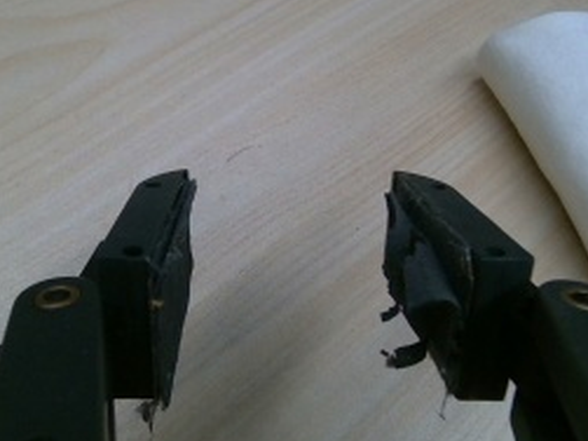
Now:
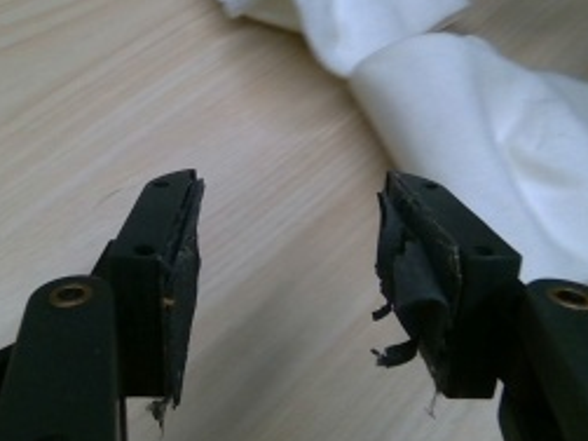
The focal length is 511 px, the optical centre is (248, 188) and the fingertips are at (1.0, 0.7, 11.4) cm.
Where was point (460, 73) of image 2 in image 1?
out of view
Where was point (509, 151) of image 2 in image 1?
out of view
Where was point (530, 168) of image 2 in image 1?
out of view
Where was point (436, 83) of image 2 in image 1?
[580, 60]
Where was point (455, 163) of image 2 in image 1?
out of view
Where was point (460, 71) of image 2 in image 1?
out of view
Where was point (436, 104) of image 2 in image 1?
[580, 81]
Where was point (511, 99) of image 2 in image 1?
out of view
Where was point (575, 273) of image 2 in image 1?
out of view
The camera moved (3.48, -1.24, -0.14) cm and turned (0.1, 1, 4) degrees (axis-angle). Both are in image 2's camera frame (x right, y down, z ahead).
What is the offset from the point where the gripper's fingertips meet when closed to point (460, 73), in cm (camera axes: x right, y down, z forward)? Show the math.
Match in image 1: out of view, so can't triangulate
Depth by eye ~ 14.8 cm
Right of the camera = (x - centre x) * depth / focal length = (460 - 248) * 14.8 / 511 = 6.1 cm
Down from the camera = (y - centre y) * depth / focal length = (73 - 188) * 14.8 / 511 = -3.3 cm
From the fingertips = (right, down, depth) - fingertips = (6.1, -3.3, 14.8) - (1.0, 0.7, 11.4) = (5.1, -4.0, 3.4) cm
Between the fingers? no
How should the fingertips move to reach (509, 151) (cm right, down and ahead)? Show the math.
Match in image 1: out of view, so can't triangulate
Depth by eye ~ 14.7 cm
Right of the camera = (x - centre x) * depth / focal length = (509 - 248) * 14.7 / 511 = 7.5 cm
Down from the camera = (y - centre y) * depth / focal length = (151 - 188) * 14.7 / 511 = -1.1 cm
From the fingertips = (right, down, depth) - fingertips = (7.5, -1.1, 14.7) - (1.0, 0.7, 11.4) = (6.5, -1.8, 3.3) cm
Between the fingers? no
